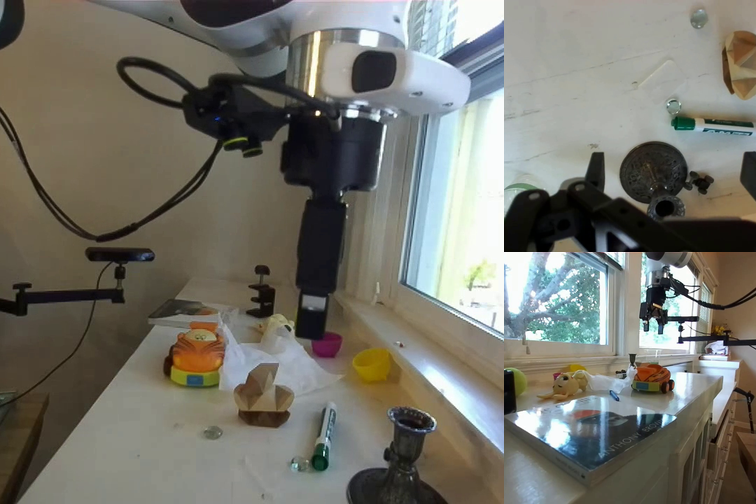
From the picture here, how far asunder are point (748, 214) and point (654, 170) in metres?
0.168

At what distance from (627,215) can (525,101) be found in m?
0.266

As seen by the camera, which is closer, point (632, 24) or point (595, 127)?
point (632, 24)

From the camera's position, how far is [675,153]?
1.128 feet

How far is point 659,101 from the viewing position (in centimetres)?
32.4

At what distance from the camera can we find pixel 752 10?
295 millimetres

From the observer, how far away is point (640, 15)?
290 mm

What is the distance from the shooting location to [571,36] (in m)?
0.293

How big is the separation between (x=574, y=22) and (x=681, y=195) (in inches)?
10.55

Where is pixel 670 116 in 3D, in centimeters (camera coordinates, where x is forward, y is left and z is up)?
(33.0, -5.2, 1.3)

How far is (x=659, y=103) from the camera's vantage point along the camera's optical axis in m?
0.324

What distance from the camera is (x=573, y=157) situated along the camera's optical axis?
0.342 meters

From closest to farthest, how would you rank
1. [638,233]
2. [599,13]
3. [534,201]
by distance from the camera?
[638,233]
[534,201]
[599,13]

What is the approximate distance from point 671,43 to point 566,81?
132 mm

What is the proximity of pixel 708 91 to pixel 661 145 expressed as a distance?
3.62 inches

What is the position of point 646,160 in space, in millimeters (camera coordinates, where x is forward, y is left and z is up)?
(339, -22, -45)

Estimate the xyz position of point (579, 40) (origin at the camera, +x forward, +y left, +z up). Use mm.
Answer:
(295, 58, 98)

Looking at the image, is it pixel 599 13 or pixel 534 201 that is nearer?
pixel 534 201

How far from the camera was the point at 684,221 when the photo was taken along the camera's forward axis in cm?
9.6

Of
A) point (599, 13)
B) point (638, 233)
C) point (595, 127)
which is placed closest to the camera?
point (638, 233)

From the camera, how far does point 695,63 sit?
0.311 m

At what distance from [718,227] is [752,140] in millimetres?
287

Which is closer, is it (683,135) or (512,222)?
(512,222)
